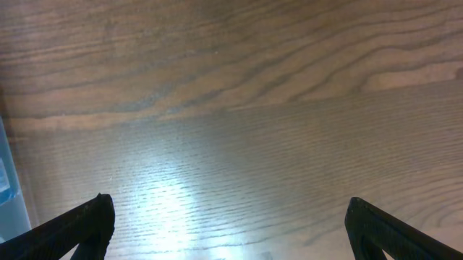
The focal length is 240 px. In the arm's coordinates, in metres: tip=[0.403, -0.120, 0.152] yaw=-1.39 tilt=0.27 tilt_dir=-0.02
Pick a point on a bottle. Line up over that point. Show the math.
Bottle: pixel (15, 224)
Going straight down, the gripper lands at: (221, 136)
Offset right in the picture ≈ -0.230 m
Offset up in the picture ≈ -0.099 m
Picture right, in the arm's axes = (cos(yaw), sin(yaw)) = (cos(-1.39), sin(-1.39)) = (0.180, -0.984)
Picture up, in the arm's axes = (-sin(yaw), cos(yaw)) = (0.984, 0.180)
Move = offset right × picture right + offset up × picture up = -0.230 × (0.180, -0.984) + (-0.099) × (0.984, 0.180) = (-0.139, 0.208) m
Target = tip + move = (0.403, -0.120) + (-0.139, 0.208) = (0.264, 0.088) m
Length of the move = √((-0.139)² + 0.208²) = 0.250 m
Lined up before moving (within 0.02 m)? 0.250 ≥ 0.02, so no
